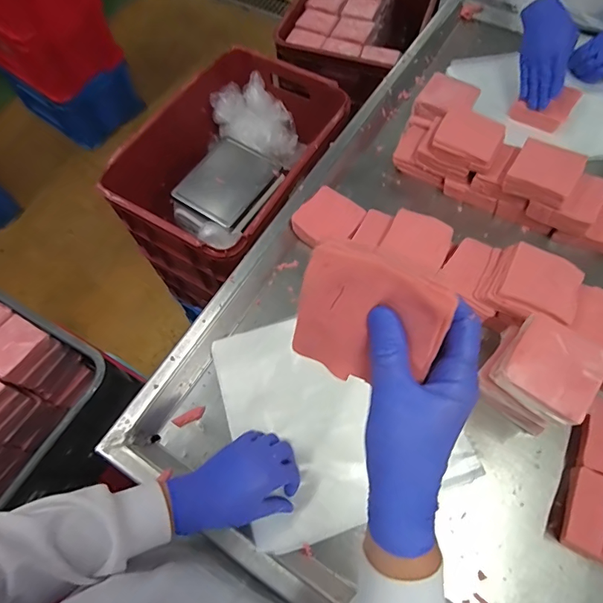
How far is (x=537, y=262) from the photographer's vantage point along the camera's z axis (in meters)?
0.549

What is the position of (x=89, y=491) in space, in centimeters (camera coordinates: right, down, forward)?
(-21.5, 19.3, 42.6)

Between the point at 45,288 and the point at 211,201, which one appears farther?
the point at 45,288

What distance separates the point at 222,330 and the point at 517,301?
0.405 meters

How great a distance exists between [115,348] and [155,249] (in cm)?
81.8

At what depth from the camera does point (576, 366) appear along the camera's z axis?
45.8cm

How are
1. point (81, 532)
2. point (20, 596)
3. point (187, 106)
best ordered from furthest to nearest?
1. point (187, 106)
2. point (81, 532)
3. point (20, 596)

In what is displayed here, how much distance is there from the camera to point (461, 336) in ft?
0.833

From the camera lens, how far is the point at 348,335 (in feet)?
0.921

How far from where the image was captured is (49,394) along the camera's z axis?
0.806 metres

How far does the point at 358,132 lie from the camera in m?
0.777

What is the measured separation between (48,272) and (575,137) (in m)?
1.823

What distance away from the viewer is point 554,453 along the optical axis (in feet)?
1.744

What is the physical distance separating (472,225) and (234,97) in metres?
0.695

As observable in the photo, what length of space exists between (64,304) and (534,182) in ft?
5.695

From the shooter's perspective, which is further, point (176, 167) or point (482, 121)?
point (176, 167)

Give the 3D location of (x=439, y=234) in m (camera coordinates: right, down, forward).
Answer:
(0.201, -0.097, 0.610)

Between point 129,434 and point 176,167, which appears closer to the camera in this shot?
point 129,434

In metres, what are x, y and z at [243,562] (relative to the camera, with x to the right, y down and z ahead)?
(-0.068, 0.305, 0.490)

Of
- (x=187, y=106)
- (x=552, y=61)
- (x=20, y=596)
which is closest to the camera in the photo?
(x=20, y=596)

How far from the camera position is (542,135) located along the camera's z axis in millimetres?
774

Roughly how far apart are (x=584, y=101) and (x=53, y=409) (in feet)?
3.839

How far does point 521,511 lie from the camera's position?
506 mm
